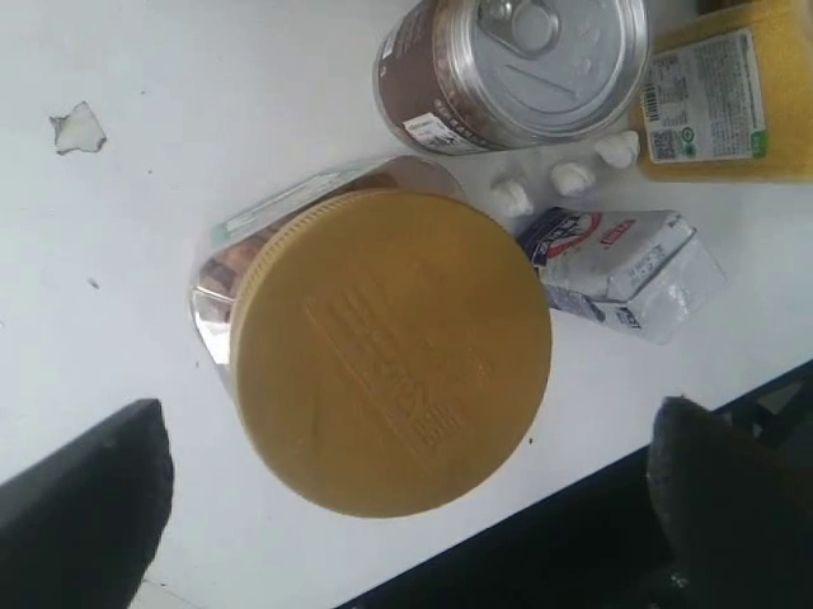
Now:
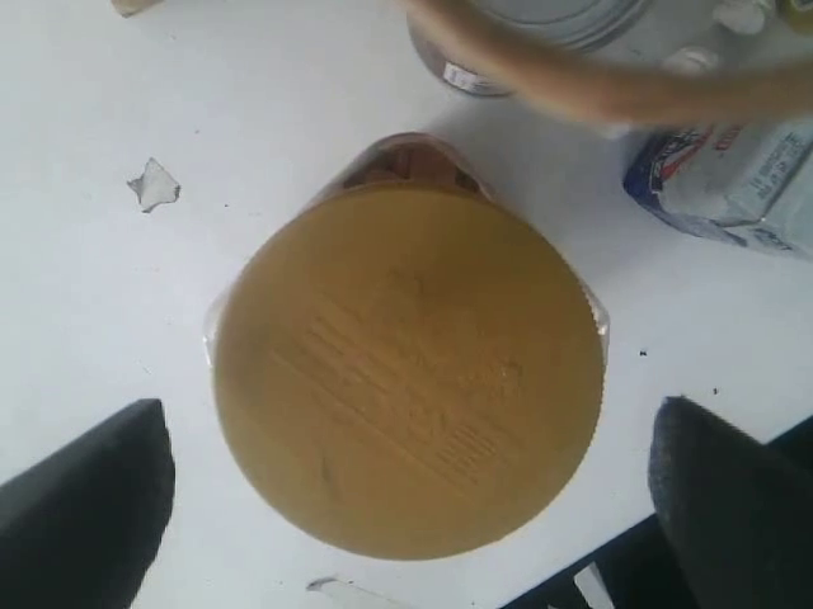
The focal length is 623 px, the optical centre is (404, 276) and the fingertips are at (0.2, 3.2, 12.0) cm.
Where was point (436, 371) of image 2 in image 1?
[432, 355]
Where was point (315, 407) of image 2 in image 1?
[326, 365]
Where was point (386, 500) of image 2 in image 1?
[359, 458]
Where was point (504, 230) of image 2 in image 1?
[509, 254]
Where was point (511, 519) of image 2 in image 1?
[450, 490]
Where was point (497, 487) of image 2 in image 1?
[449, 461]
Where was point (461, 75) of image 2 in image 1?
[433, 126]
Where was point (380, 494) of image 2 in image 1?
[356, 452]
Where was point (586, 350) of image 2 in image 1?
[540, 362]
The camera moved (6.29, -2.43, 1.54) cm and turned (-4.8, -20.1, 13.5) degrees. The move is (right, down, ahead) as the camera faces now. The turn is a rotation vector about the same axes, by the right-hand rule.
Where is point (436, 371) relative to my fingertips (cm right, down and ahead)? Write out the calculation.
Same point in image 1: (432, 355)
Lens distortion: small
Corrected for the turn = (432, 355) rotated by (4.8, 20.1, -13.5) degrees = (675, 270)
Parallax in x = 675 - 436 = 239 px
Pixels from centre = 675 - 404 = 271 px
Depth = (focal length · move right - pixels from centre · move ahead) / parallax = (623 · 6.29 - 271 · 1.54) / 239 = (3918.67 - 417.34) / 239 = 3501.33 / 239 = 14.6 cm
Right of the camera = (x - centre x) · depth / focal length = (436 - 404) · 14.6 / 623 = 0.7 cm
Down from the camera = (y - centre y) · depth / focal length = (371 - 276) · 14.6 / 623 = 2.2 cm
From the fingertips = (right, down, depth) - fingertips = (0.7, 2.2, 14.6) - (0.2, 3.2, 12.0) = (0.5, -1.0, 2.6) cm
Would closing now pinch that exact spot? no
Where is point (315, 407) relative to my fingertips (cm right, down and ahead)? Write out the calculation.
Same point in image 1: (326, 365)
Lens distortion: small
Corrected for the turn = (326, 365) rotated by (4.8, 20.1, -13.5) degrees = (563, 303)
Parallax in x = 563 - 315 = 248 px
Pixels from centre = 563 - 404 = 159 px
Depth = (focal length · move right - pixels from centre · move ahead) / parallax = (623 · 6.29 - 159 · 1.54) / 248 = (3918.67 - 244.86) / 248 = 3673.81 / 248 = 14.8 cm
Right of the camera = (x - centre x) · depth / focal length = (315 - 404) · 14.8 / 623 = -2.1 cm
Down from the camera = (y - centre y) · depth / focal length = (407 - 276) · 14.8 / 623 = 3.1 cm
From the fingertips = (right, down, depth) - fingertips = (-2.1, 3.1, 14.8) - (0.2, 3.2, 12.0) = (-2.3, -0.1, 2.8) cm
Would closing now pinch that exact spot? no
